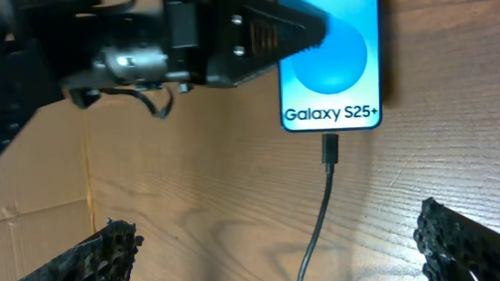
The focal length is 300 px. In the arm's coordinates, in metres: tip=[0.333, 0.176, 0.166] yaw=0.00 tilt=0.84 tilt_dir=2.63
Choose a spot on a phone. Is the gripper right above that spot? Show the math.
Phone: pixel (331, 74)
Where the gripper would land: (429, 165)
Error right in the image ~ -0.053 m
Error up in the image ~ 0.068 m
Image right, in the arm's axes = (cos(yaw), sin(yaw)) = (cos(0.00), sin(0.00)) = (1.000, 0.000)
Image up, in the arm's axes = (-sin(yaw), cos(yaw)) = (0.000, 1.000)
Move = error right * image right + error up * image up = -0.053 * (1.000, 0.000) + 0.068 * (0.000, 1.000) = (-0.053, 0.068) m
Goal = tip + move = (0.333, 0.176) + (-0.053, 0.068) = (0.280, 0.244) m
Length of the move = sqrt((-0.053)**2 + 0.068**2) = 0.086 m
Lined up (within 0.02 m)? 0.086 >= 0.02, so no
